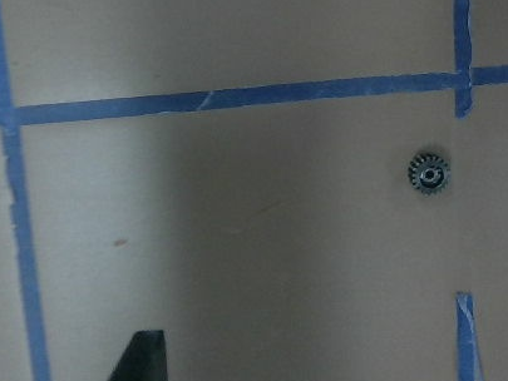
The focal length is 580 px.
Query: Teleop here, how wide is the small black toothed gear seen at (429, 169) so I can set the jaws?
[A] 6 cm
[B] 2 cm
[C] 4 cm
Result: [B] 2 cm
Query: Please tell me the depth of the small black toothed gear seen at (429, 169) as seen from the camera.
[A] 32 cm
[B] 70 cm
Result: [A] 32 cm
